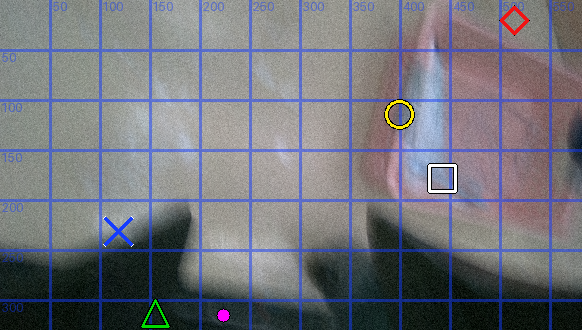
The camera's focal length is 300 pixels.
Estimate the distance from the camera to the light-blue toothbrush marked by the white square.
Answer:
About 397 mm.
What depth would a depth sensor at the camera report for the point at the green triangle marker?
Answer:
About 108 mm.
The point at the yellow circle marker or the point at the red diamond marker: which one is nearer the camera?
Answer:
The point at the yellow circle marker.
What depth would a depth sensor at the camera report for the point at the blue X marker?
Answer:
About 317 mm.
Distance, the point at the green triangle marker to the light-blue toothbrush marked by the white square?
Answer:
About 385 mm.
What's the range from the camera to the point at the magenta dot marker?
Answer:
About 363 mm.
